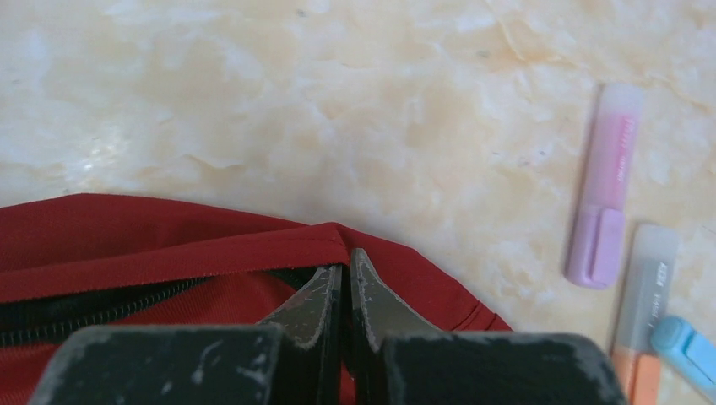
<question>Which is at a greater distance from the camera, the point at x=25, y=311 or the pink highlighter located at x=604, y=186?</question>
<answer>the pink highlighter located at x=604, y=186</answer>
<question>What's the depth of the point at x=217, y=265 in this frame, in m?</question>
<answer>around 0.150 metres</answer>
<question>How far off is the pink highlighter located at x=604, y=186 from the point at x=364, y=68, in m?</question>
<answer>around 0.149 metres</answer>
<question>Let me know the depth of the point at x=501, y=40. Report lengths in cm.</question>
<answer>around 20.6 centimetres</answer>
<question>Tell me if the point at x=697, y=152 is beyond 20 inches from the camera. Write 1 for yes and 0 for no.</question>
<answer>0</answer>
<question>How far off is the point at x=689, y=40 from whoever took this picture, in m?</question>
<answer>around 0.230 metres</answer>
